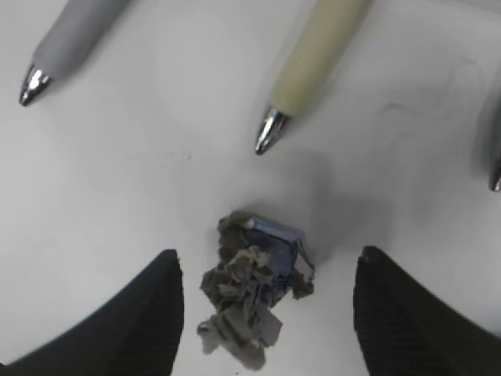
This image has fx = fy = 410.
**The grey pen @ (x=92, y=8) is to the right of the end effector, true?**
no

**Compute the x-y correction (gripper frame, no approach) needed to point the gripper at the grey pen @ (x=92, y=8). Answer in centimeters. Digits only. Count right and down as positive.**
[-4.7, -6.7]

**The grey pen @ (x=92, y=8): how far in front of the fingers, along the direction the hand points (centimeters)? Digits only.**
2.3

